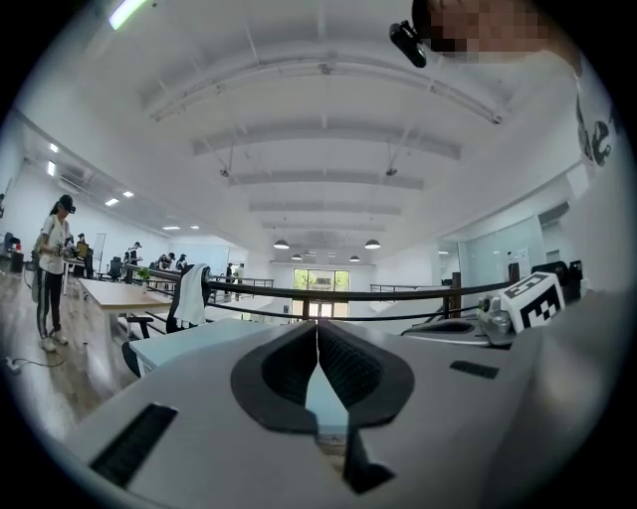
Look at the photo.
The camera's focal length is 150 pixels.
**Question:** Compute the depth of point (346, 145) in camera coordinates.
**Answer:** Looks like 2.77 m.

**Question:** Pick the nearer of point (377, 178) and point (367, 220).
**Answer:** That would be point (377, 178).

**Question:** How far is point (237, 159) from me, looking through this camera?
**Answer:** Somewhere near 3.09 m.

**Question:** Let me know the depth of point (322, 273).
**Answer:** Around 7.26 m.

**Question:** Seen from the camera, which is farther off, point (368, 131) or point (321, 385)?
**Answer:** Point (368, 131), by depth.

